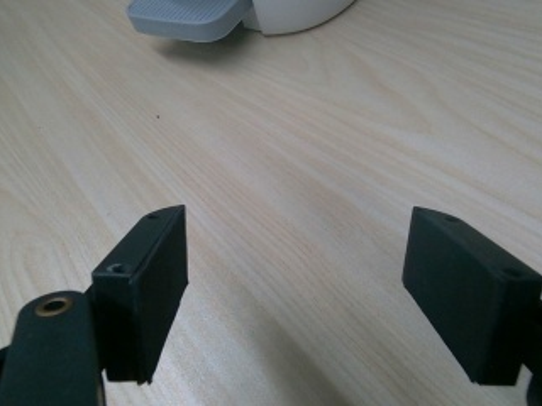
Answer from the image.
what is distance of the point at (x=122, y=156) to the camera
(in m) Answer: 0.187
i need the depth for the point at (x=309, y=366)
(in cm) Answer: 12.0
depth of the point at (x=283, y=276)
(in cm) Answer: 13.8
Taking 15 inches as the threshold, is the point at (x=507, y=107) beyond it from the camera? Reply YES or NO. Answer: NO
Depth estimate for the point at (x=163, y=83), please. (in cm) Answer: 21.3
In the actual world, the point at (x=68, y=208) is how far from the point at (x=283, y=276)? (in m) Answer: 0.112
